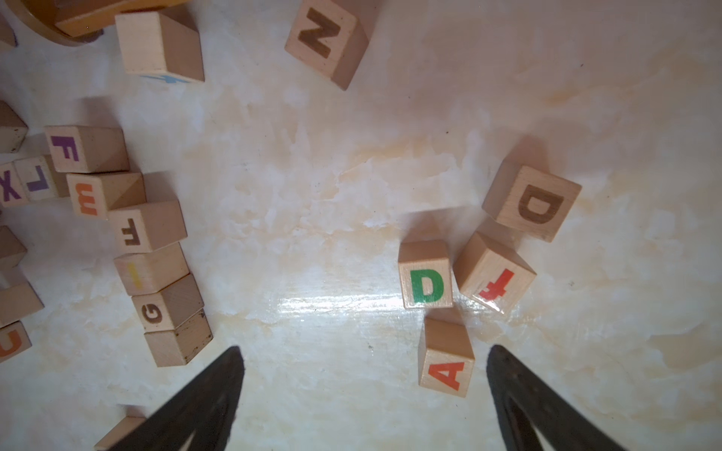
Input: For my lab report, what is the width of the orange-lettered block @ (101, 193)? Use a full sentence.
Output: From the image, the width of the orange-lettered block @ (101, 193) is estimated at 2.9 centimetres.
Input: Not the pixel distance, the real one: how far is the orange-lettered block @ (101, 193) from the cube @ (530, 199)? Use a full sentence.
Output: A string stretched from the orange-lettered block @ (101, 193) to the cube @ (530, 199) would measure 27.0 centimetres.
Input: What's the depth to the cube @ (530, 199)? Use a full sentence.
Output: The estimated depth of the cube @ (530, 199) from the camera is 12.6 centimetres.
